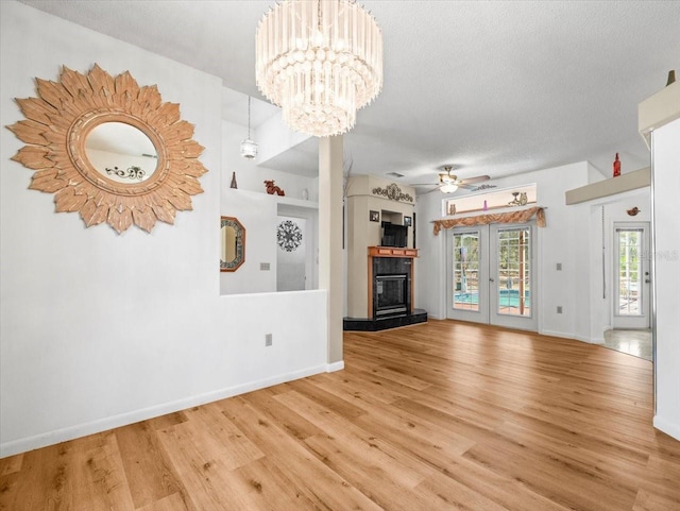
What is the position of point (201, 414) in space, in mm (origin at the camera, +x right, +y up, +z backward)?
(-1099, -1263, -2584)

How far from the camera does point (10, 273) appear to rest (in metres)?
2.08

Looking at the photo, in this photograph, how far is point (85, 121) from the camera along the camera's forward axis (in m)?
2.32

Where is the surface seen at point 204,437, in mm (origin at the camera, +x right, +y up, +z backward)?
(-932, -1250, -2242)

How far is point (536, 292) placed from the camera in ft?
19.7

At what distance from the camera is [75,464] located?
6.40ft

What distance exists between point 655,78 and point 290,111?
3419 millimetres

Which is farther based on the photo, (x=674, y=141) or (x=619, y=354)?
(x=619, y=354)

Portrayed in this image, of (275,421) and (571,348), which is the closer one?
(275,421)

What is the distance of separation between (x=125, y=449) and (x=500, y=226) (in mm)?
6662

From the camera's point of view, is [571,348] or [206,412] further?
[571,348]

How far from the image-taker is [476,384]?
3.27 metres

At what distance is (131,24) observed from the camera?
2338 millimetres

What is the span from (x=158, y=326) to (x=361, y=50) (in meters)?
2.43

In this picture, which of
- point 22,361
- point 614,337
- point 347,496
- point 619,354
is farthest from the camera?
point 614,337

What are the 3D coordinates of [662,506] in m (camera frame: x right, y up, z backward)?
(1.59, -1.23, -1.60)

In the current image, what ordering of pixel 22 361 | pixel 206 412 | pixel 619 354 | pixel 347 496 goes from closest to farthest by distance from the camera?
pixel 347 496 → pixel 22 361 → pixel 206 412 → pixel 619 354

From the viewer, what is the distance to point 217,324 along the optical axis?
289 centimetres

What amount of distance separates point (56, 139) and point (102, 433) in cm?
207

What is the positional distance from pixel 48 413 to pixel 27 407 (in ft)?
0.41

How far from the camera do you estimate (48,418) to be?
2.17m

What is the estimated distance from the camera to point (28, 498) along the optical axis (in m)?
1.66

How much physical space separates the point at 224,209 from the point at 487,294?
5289 mm
